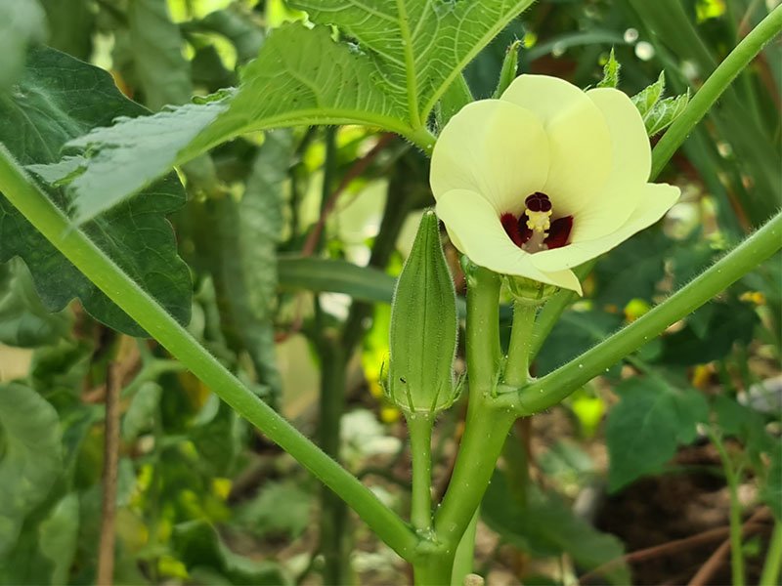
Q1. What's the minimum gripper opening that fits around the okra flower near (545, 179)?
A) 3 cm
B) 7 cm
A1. B)

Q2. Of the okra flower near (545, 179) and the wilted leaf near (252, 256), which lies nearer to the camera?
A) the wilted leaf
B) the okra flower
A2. B)

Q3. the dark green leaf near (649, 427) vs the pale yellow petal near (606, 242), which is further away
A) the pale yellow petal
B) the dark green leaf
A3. B)

